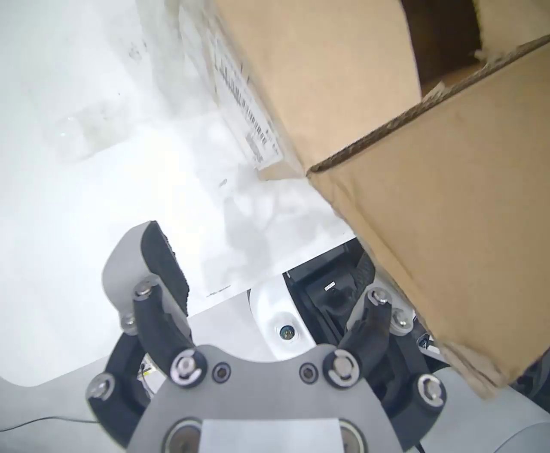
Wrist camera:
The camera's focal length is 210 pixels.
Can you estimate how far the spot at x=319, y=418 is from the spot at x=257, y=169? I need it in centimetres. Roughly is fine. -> Best guess: 23 centimetres.
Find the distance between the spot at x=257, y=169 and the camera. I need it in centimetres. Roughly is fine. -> Close to 24 centimetres.
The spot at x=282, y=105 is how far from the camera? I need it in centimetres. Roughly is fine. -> Maybe 10 centimetres.
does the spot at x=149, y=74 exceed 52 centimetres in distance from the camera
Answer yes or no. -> No.
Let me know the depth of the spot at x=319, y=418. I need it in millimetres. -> Its depth is about 50 millimetres.
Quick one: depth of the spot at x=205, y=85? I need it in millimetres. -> The spot at x=205, y=85 sits about 226 millimetres away.
